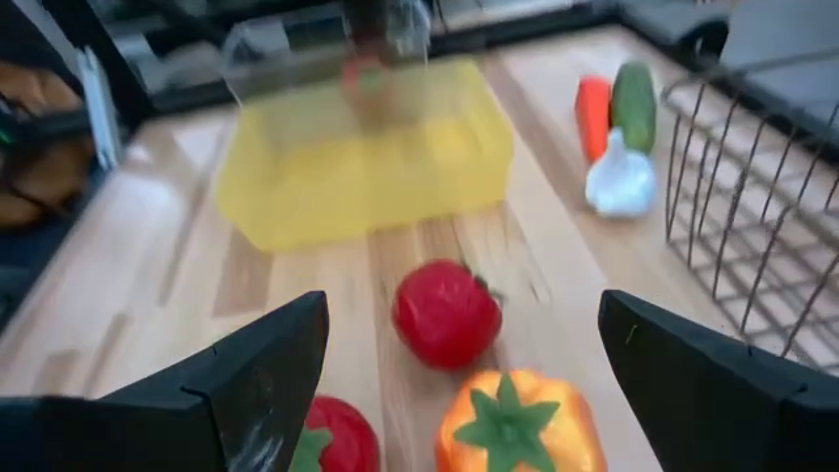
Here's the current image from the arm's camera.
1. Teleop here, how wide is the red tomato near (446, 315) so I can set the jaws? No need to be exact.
The real width of the red tomato near (446, 315) is roughly 6cm.
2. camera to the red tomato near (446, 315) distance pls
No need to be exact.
The camera sees the red tomato near (446, 315) at a depth of 24cm.
